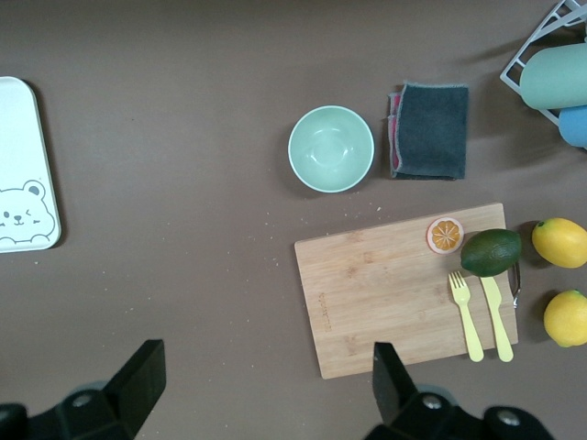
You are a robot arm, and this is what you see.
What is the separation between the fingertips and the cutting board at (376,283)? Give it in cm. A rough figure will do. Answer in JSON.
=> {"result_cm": 42}
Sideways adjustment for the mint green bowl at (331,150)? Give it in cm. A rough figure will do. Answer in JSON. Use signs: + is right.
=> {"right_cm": 7}
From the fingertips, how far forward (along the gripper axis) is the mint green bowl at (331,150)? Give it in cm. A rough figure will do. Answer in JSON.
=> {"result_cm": 39}
